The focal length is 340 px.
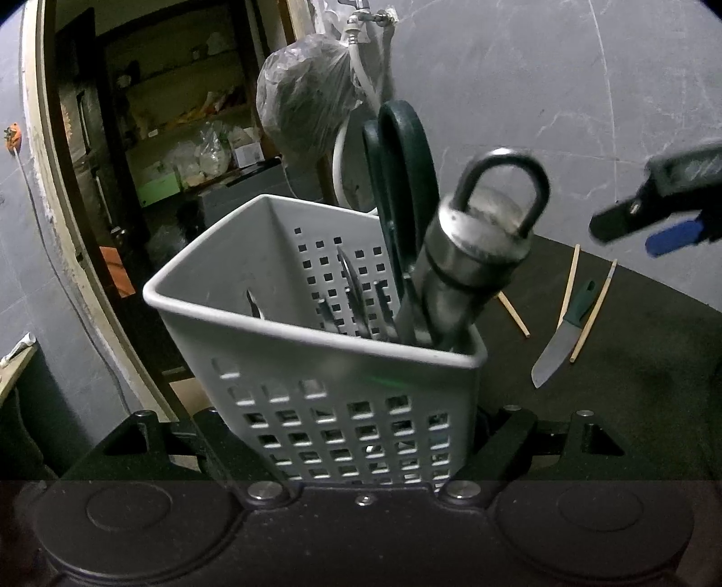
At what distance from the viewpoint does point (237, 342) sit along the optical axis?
0.077 metres

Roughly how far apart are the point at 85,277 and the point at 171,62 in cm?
159.9

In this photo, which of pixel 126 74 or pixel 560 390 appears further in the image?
pixel 126 74

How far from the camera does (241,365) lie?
81 mm

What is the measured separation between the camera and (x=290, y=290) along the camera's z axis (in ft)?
0.524

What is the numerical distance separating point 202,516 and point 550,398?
24.7cm

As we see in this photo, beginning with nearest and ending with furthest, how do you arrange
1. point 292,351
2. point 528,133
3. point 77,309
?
point 292,351 < point 528,133 < point 77,309

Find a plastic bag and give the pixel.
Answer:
[311,104]

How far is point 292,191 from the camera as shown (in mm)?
1099

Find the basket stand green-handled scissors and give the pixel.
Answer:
[405, 180]

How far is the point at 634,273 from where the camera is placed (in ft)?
1.116

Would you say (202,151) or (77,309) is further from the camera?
(202,151)

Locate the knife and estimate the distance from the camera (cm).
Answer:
(560, 343), 27.3 cm

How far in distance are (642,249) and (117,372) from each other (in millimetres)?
1112

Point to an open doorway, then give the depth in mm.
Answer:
(158, 135), 1477 mm

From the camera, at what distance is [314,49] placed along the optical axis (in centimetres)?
49.2

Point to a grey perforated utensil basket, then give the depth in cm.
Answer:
[316,361], 8.0 cm

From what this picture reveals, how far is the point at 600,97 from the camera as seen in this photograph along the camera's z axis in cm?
27.9

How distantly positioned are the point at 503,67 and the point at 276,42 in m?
1.437

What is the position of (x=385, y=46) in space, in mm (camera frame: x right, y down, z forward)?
(41, -604, 597)

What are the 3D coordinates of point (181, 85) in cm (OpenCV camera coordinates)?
(-107.3, -130.5, 140.6)

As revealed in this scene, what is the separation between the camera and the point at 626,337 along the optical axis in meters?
0.254
